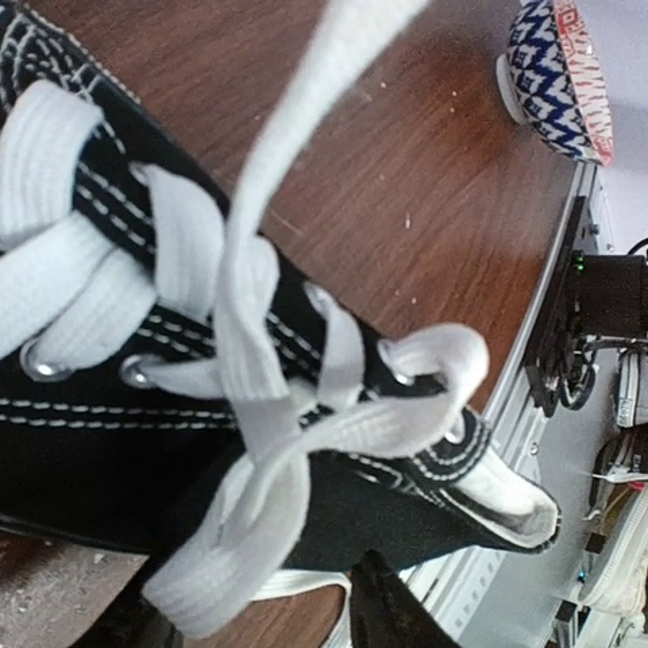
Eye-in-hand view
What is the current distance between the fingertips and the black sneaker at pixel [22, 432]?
About 6.1 centimeters.
